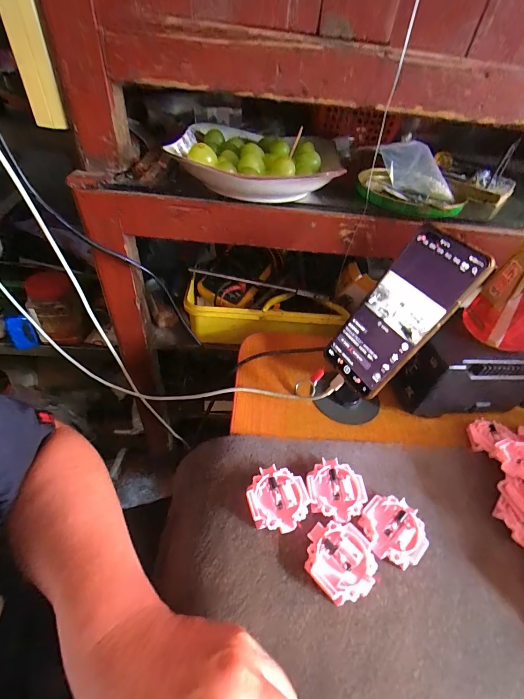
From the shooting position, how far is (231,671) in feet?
0.554

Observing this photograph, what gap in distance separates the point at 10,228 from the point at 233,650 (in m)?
0.781

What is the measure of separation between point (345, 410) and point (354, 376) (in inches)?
2.52

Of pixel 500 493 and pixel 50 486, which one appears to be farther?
pixel 500 493

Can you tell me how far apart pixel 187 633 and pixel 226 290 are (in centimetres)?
42.0

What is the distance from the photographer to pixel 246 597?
0.247 metres

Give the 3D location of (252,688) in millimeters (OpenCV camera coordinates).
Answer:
(-5, 174, 169)

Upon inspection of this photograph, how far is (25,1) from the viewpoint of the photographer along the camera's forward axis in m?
0.262

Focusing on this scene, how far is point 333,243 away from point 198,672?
0.389 metres

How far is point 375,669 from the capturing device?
0.226 meters

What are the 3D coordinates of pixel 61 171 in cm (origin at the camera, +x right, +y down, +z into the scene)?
(-26.1, -23.3, 42.9)

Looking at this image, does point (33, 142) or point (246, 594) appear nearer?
point (246, 594)

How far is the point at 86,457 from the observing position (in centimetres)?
30.1

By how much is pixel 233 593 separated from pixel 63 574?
4.71 inches

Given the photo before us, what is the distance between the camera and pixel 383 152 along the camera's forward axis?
41.0cm

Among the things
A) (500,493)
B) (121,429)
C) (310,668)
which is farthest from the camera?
(121,429)

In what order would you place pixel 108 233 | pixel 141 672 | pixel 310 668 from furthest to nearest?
1. pixel 108 233
2. pixel 310 668
3. pixel 141 672

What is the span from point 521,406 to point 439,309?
0.228 m

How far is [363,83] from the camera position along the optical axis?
323 millimetres

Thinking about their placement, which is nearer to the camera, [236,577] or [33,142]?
[236,577]

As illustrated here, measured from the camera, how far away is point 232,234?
384mm

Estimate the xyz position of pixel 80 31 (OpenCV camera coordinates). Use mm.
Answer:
(-145, -253, 261)

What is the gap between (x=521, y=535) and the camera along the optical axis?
28.9 cm
